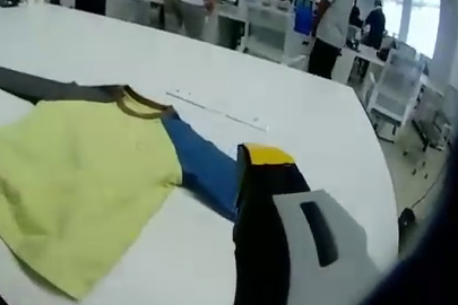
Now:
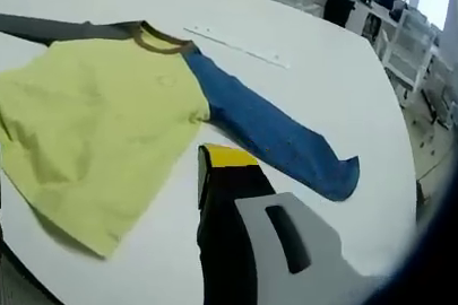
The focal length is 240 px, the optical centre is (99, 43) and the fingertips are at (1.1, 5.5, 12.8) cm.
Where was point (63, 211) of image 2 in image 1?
[43, 260]
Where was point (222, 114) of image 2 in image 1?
[194, 180]
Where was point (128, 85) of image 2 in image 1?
[107, 149]
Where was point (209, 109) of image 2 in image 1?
[182, 174]
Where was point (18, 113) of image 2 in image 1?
[4, 169]
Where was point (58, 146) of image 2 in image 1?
[40, 202]
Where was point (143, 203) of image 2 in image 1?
[116, 257]
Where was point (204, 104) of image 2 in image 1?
[177, 169]
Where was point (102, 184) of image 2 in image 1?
[80, 238]
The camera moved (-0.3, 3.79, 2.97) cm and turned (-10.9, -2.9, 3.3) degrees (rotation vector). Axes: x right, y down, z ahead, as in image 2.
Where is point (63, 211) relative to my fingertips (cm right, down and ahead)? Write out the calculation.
In image 1: (43, 260)
Lens distortion: too large to triangulate
Depth by eye ≈ 18.6 cm
Right of the camera ≈ -3.4 cm
Down from the camera ≈ 16.1 cm
From the fingertips = (right, down, depth) - fingertips = (-3.4, 16.1, 18.6) - (1.1, 5.5, 12.8) = (-4.5, 10.6, 5.8) cm
If I closed now, would that point be between the fingertips? no
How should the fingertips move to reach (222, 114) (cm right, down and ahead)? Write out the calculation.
In image 1: (194, 180)
Lens distortion: too large to triangulate
Depth by eye ≈ 30.2 cm
Right of the camera ≈ 17.7 cm
Down from the camera ≈ 10.3 cm
From the fingertips = (right, down, depth) - fingertips = (17.7, 10.3, 30.2) - (1.1, 5.5, 12.8) = (16.6, 4.8, 17.4) cm
If I closed now, would that point be between the fingertips? no
